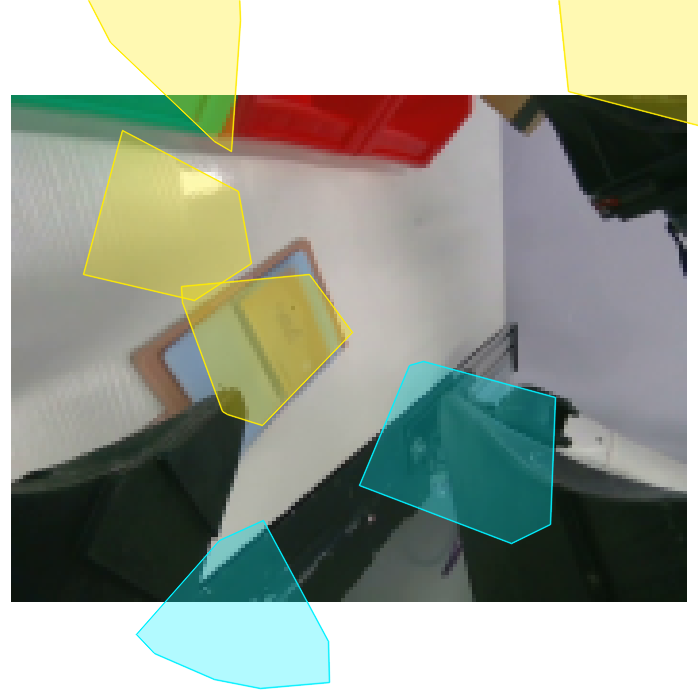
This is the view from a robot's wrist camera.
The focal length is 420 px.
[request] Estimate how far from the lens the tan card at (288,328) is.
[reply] The depth of the tan card at (288,328) is 31.7 centimetres.
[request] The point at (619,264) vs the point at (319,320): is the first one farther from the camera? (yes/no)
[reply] yes
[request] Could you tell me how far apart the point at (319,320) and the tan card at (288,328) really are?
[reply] The straight-line distance between the point at (319,320) and the tan card at (288,328) is 3.5 centimetres.
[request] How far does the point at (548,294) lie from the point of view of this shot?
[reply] From the viewpoint of this photo, the point at (548,294) is 70.8 centimetres away.
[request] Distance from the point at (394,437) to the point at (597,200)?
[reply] In the real scene, the point at (597,200) and the point at (394,437) are separated by 29.7 centimetres, point to point.
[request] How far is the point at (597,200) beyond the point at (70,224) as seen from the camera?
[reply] How much farther the point at (597,200) is than the point at (70,224) from the camera: 8.6 centimetres.
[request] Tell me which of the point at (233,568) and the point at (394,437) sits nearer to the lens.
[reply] Out of the point at (233,568) and the point at (394,437), closest to the camera is the point at (233,568).
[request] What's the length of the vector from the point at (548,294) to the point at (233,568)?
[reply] distance from the point at (548,294) to the point at (233,568) is roughly 64.2 centimetres
